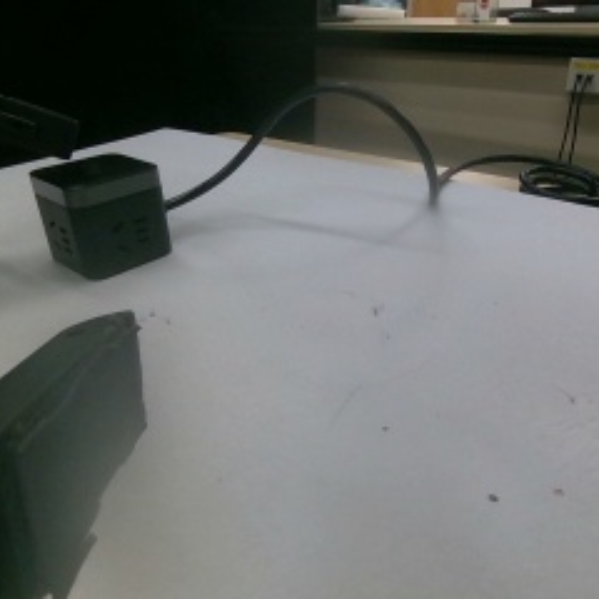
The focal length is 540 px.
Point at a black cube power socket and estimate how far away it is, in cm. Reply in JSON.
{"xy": [98, 193], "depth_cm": 29.9}
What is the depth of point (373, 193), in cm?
43.8
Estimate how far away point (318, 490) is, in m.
0.179
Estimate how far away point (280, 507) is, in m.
0.174
